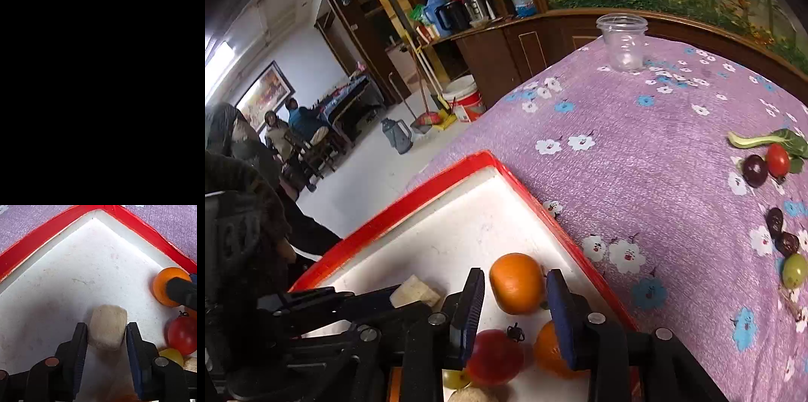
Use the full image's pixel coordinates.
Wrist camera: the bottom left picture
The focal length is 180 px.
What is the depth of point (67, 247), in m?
0.160
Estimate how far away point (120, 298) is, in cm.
15.2
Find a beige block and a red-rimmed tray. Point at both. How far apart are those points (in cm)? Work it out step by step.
Beige block: pixel (107, 330), depth ~ 10.8 cm
Red-rimmed tray: pixel (5, 265), depth ~ 11.1 cm
Gap across the image ~ 8.3 cm
Depth gap = 11.1 - 10.8 = 0.3 cm
Straight-line distance = sqrt(gap across the image**2 + depth gap**2) = sqrt(8.3**2 + 0.3**2) = 8.3 cm
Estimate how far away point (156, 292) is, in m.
0.152
